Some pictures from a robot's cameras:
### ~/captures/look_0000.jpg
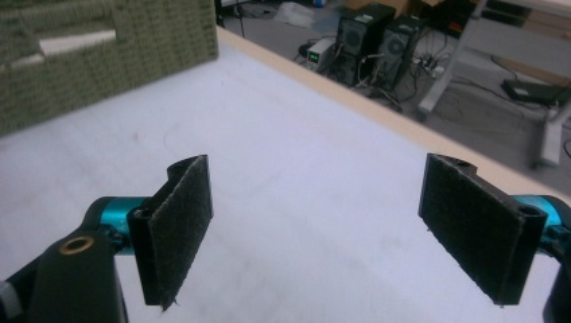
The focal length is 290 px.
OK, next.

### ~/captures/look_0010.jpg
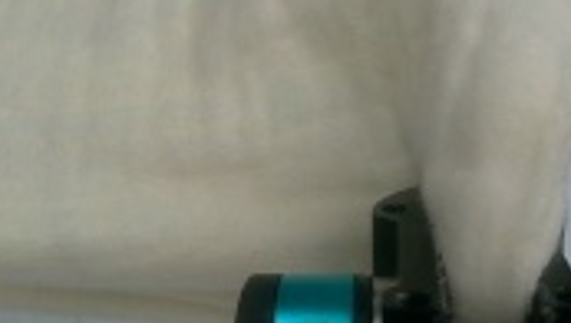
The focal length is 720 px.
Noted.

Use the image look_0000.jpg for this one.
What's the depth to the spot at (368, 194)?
I'd estimate 31.7 cm.

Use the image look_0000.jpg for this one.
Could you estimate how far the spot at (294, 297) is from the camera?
I'd estimate 23.4 cm.

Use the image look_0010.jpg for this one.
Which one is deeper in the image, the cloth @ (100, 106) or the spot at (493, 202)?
The cloth @ (100, 106) is farther.

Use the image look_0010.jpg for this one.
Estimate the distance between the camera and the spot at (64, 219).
12.5 cm.

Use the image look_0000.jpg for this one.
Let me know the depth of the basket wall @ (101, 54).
Around 36.9 cm.

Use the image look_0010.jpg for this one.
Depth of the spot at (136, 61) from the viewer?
13.2 cm or so.

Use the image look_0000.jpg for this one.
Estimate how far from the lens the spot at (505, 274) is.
The camera is 6.8 cm from the spot at (505, 274).

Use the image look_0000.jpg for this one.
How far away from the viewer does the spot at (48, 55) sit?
It's 33.0 cm away.

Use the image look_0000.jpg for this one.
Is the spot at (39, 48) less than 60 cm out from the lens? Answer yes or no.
yes

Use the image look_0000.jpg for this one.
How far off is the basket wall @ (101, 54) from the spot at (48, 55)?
approx 5.6 cm

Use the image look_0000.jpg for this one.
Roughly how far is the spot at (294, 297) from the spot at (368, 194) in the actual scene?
13.8 cm or so.

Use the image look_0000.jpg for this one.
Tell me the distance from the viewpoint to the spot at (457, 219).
8.4 cm or so.

